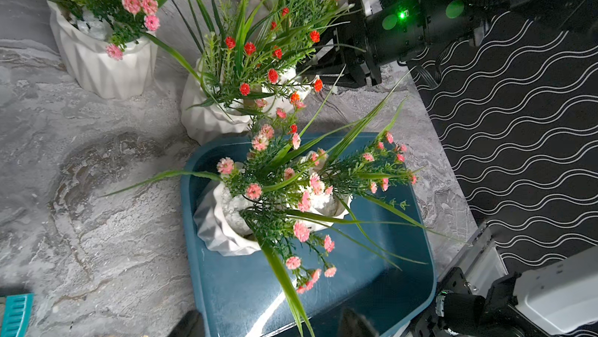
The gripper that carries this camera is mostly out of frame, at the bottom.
Prompt: What does the arm have to do, in the gripper's frame, to bring its fingertips to the potted gypsophila at pixel column 103, row 7 (inches)? Use a full sentence.
Response: Seen from the gripper's frame, the fingertips reach the potted gypsophila at pixel column 103, row 7 by moving 5 in left, 5 in up and 7 in forward.

Prompt: Tell me whether the teal utility knife is left or right of the end effector. Use a full sentence.
Response: Compared with the jaws, the teal utility knife is off to the left.

Prompt: what's the forward distance to the teal utility knife from the fingertips along the approach axis
[inches] Use a full sentence.
Response: The along-axis distance from the fingertips to the teal utility knife works out to 3 in.

